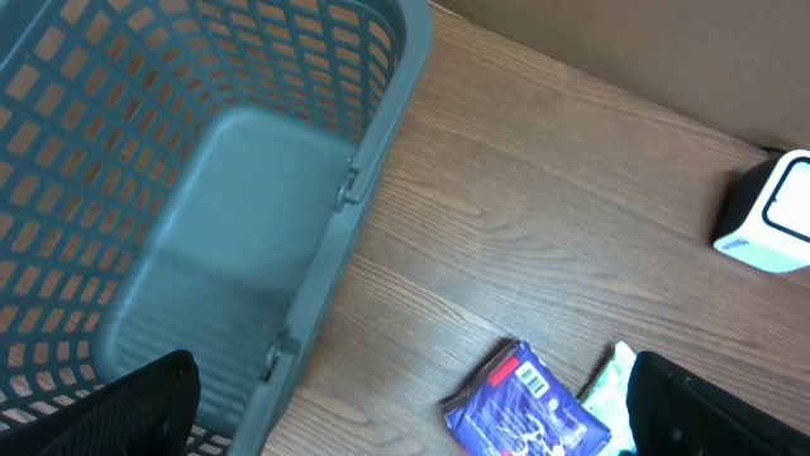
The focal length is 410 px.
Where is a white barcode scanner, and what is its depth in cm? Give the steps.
Pixel: (763, 233)
Opposite edges: (761, 164), (761, 269)
Size in pixels = 269 - 164 = 105 px
Physical size: about 12.9 cm
Distance from the camera = focal length * physical size / size in pixels = 410 * 12.9 / 105 = 50.4 cm
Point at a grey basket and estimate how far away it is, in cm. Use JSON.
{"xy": [200, 114], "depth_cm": 50.0}
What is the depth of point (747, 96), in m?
0.504
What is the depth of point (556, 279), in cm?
51.2
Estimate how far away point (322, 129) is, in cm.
52.4
